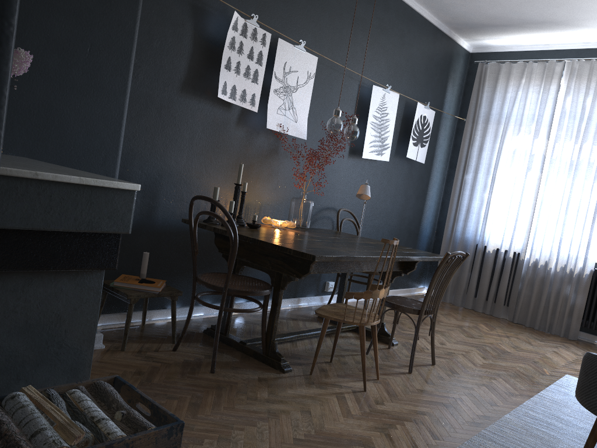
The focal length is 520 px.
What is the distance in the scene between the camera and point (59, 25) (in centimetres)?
239

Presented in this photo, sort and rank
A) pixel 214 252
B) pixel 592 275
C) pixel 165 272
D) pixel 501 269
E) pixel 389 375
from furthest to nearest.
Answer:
pixel 501 269, pixel 592 275, pixel 214 252, pixel 165 272, pixel 389 375

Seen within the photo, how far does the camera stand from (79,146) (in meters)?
2.56

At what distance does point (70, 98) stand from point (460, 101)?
16.0ft

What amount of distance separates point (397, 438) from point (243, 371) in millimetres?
915

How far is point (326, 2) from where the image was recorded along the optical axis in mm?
4135

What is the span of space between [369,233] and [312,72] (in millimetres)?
1847

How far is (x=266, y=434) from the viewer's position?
86.2 inches

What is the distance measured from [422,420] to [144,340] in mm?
1633

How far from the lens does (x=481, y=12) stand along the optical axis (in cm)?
502

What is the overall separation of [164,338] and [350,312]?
1144mm

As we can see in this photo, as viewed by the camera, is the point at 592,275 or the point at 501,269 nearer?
the point at 592,275

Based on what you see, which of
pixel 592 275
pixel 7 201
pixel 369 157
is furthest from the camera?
pixel 592 275

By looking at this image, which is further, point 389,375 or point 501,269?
point 501,269

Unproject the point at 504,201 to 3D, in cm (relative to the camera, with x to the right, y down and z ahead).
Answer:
(226, -34, 567)

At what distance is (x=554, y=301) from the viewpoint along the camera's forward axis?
5276 mm

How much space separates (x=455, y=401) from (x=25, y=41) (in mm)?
2852

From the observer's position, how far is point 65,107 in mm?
2480

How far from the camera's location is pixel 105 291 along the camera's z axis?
3027mm

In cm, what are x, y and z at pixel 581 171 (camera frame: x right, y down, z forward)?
(283, -60, 517)

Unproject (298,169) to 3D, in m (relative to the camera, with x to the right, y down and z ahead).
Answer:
(0.00, -0.52, 4.27)

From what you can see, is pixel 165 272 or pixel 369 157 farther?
pixel 369 157

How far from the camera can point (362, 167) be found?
4936mm
